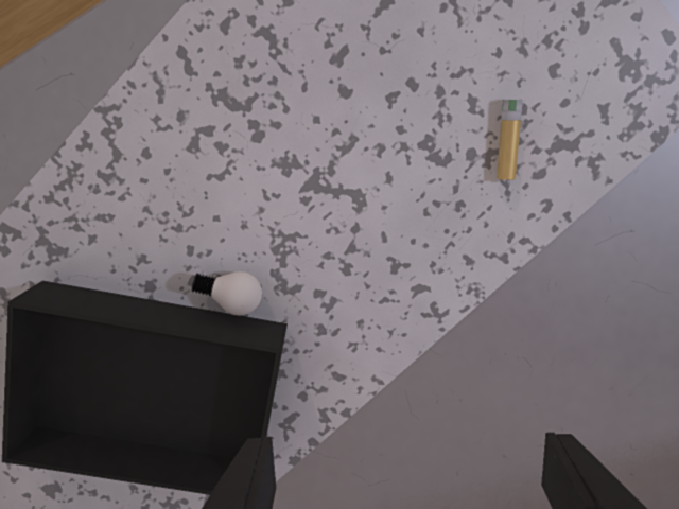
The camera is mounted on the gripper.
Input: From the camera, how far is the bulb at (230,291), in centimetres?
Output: 31.2cm
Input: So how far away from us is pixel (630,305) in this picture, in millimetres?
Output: 343mm
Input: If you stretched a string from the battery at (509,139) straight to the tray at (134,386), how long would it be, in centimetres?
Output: 27.2cm
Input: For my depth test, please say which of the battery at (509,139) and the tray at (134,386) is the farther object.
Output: the tray
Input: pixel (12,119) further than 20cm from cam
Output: yes
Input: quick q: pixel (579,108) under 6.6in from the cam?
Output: no
